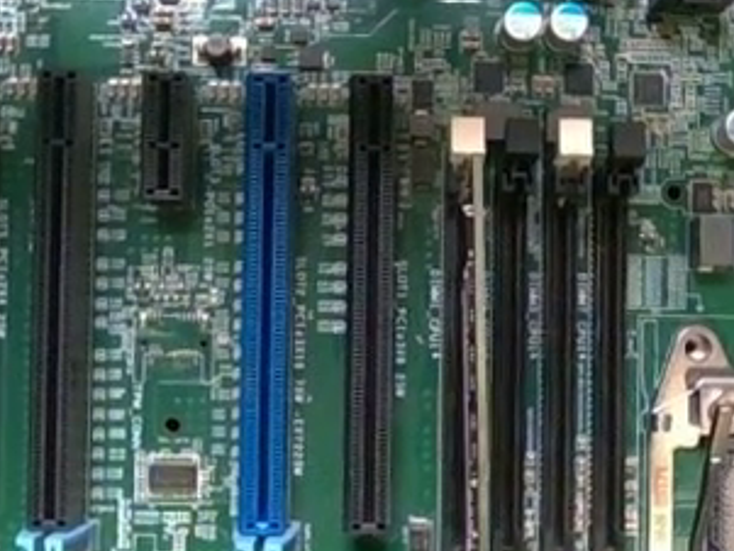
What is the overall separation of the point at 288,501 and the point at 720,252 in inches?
4.02

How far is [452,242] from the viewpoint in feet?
0.650

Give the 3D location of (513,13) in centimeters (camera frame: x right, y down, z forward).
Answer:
(3.0, -5.3, 19.5)

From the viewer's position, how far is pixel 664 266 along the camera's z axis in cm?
19.8

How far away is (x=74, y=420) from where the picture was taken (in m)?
0.195

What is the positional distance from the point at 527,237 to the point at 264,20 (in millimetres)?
71

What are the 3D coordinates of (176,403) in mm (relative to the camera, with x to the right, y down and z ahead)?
(-39, 26, 198)

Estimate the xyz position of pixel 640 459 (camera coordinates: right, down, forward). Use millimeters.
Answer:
(57, 38, 195)

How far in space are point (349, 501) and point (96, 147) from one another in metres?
0.089

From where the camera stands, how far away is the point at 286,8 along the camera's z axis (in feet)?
0.666

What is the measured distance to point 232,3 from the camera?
0.667 feet

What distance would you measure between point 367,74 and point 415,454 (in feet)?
0.256

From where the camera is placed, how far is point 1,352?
19.8 cm

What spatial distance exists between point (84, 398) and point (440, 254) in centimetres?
7.8

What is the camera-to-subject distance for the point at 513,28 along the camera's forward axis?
0.194 m

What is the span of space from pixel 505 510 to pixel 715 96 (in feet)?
0.320

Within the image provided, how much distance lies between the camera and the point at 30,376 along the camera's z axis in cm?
19.5

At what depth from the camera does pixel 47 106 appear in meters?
0.194
